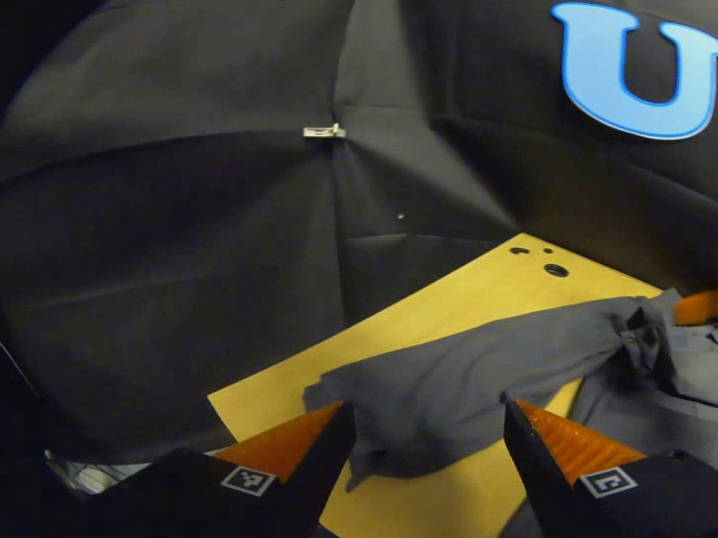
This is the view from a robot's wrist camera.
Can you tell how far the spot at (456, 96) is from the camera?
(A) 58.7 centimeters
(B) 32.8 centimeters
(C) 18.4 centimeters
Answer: (A)
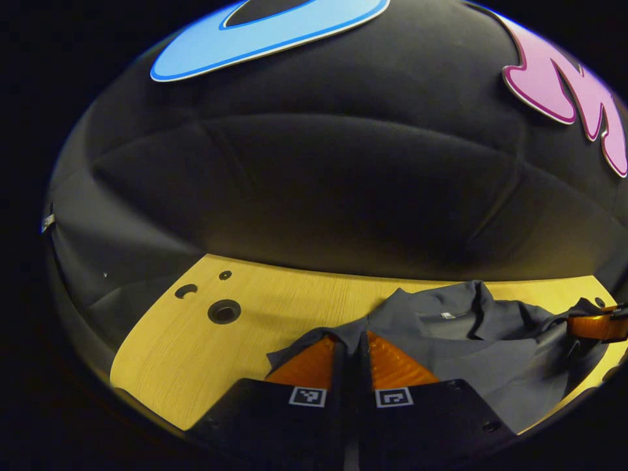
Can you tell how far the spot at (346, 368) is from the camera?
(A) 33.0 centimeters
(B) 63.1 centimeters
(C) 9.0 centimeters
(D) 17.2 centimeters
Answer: (C)
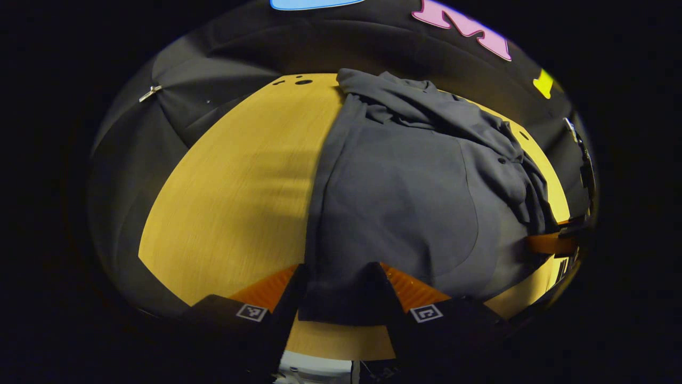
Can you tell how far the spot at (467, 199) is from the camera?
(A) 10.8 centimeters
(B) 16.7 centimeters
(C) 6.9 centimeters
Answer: (B)
